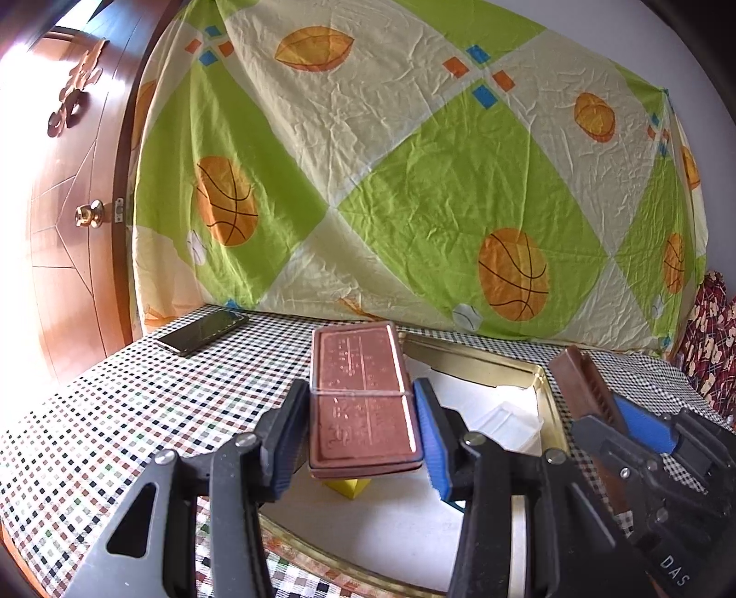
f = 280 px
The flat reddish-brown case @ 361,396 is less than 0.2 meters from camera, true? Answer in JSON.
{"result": true}

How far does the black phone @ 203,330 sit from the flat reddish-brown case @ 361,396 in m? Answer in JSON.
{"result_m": 0.375}

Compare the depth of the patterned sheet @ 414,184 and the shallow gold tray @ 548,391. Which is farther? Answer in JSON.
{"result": "patterned sheet"}

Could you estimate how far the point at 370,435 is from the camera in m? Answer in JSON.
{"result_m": 0.098}

